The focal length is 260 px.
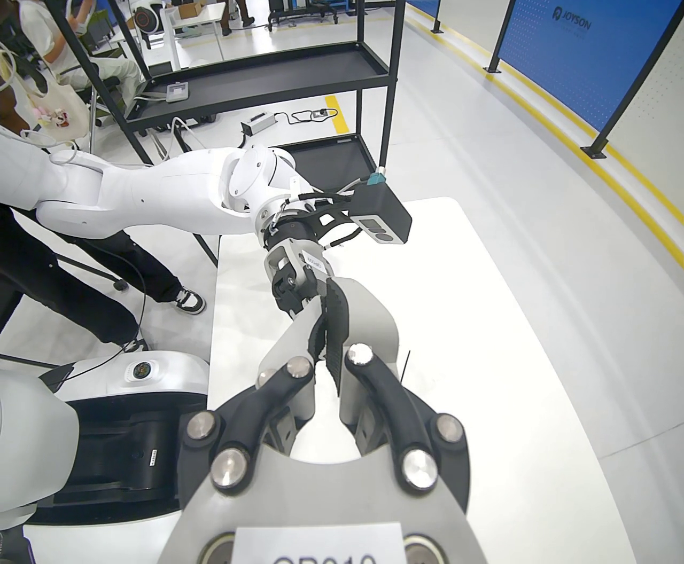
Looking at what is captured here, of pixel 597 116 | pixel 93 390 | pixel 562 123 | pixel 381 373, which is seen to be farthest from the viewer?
pixel 562 123

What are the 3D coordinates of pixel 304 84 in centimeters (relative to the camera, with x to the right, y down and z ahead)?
(-9.9, -54.8, 71.9)

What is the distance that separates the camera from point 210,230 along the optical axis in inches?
13.58

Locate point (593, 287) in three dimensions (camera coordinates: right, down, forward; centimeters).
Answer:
(105.7, 4.5, 102.6)

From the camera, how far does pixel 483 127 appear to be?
1.630 metres

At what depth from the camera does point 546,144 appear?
4.995ft

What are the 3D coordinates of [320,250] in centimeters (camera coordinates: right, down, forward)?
(-2.1, -2.8, 28.5)

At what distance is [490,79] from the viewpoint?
1984 mm

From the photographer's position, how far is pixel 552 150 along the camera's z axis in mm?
1488

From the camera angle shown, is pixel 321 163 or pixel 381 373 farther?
pixel 321 163

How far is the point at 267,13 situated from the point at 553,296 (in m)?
4.162

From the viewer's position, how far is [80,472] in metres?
0.514

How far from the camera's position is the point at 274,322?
488 millimetres

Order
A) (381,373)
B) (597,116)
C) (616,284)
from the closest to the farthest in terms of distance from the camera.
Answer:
(381,373), (616,284), (597,116)

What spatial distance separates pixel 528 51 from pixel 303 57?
5.950ft

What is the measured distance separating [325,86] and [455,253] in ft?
1.902

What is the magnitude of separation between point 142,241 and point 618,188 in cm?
254.0

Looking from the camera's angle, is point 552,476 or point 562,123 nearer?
point 552,476

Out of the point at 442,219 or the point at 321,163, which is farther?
the point at 321,163

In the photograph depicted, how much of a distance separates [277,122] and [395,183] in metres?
0.979

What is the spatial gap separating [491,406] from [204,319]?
1.031m

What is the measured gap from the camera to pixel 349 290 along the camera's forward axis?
10.4cm

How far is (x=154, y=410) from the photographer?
60.6 centimetres
